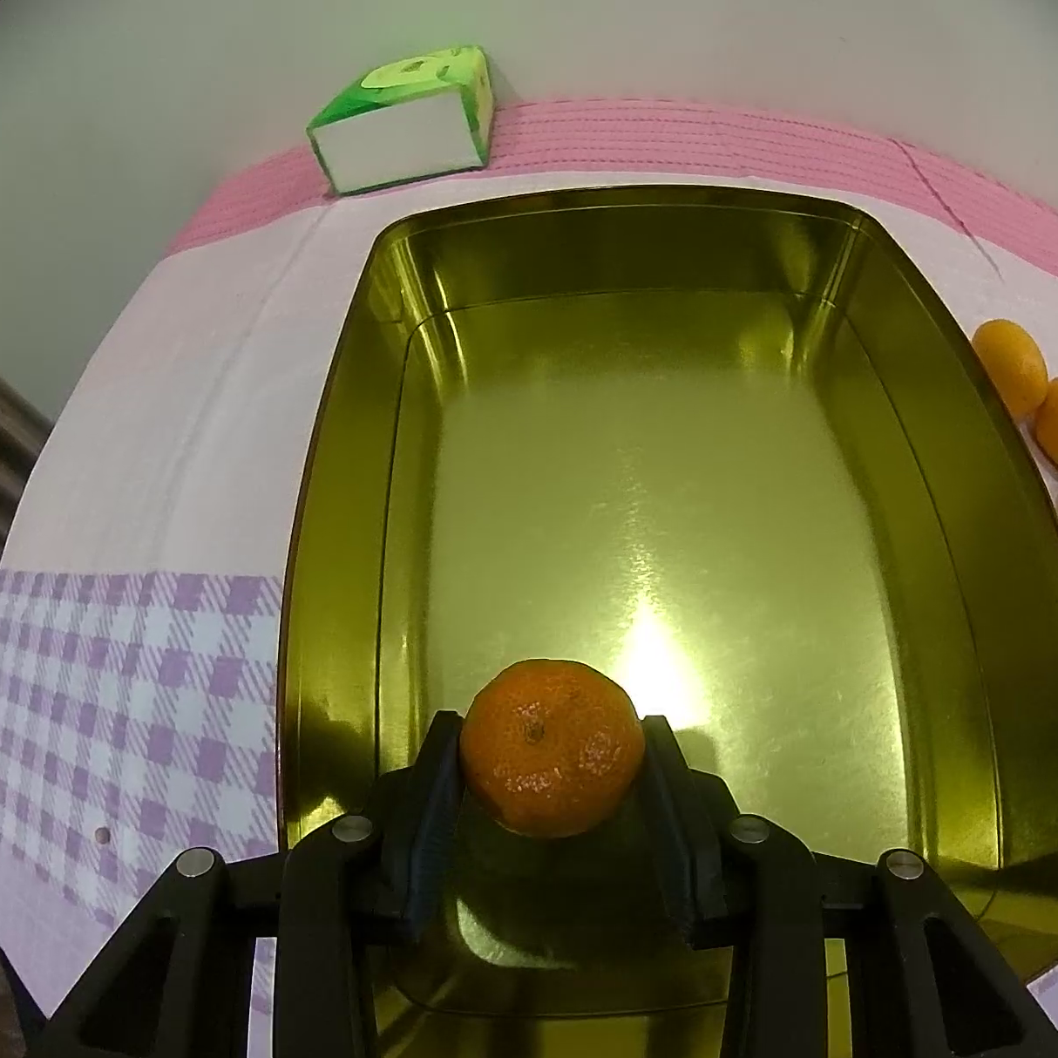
Q: To place the gold tin tray at (x=693, y=444) at the fruit at (x=552, y=735), would a person move it down or up in the picture?
A: down
Q: what sideways direction should the gold tin tray at (x=693, y=444) move in to be centred in the image horizontally?
A: left
Q: Judging by depth from the camera, is the gold tin tray at (x=693, y=444) closer or farther than the fruit at (x=552, y=735)?
A: farther
Q: The gripper's maximum opening is 15 millimetres. Is the fruit at (x=552, y=735) too wide to go between the fingers?
A: Yes.
